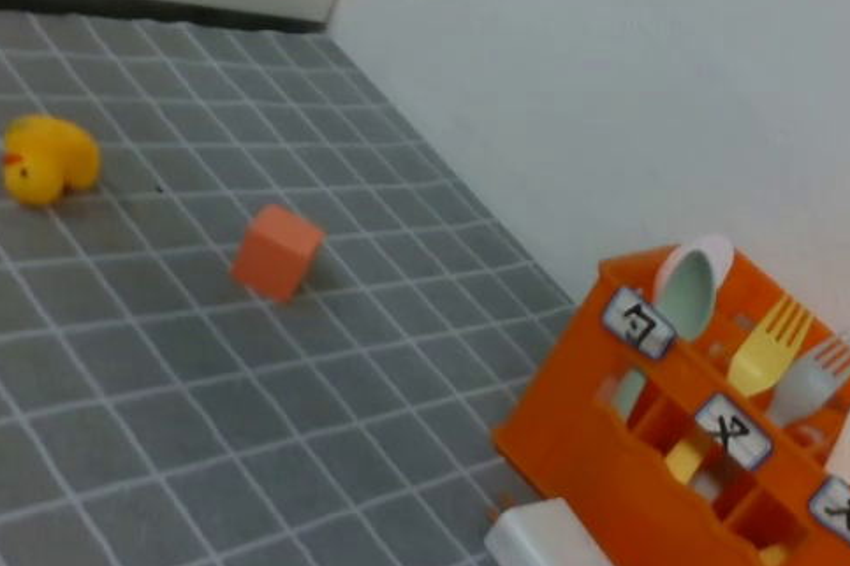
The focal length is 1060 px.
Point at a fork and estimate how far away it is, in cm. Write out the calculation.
Location: (820, 371)
Edges: (796, 360), (831, 395)
Size in the image = sqrt((831 - 796)^2 + (395 - 360)^2) = 49 px
Real size: about 2.5 cm
Distance from the camera = focal length * real size / size in the image = 1060 * 2.5 / 49 = 54.1 cm
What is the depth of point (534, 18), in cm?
78.2
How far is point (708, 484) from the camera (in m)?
0.55
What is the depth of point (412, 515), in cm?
53.6
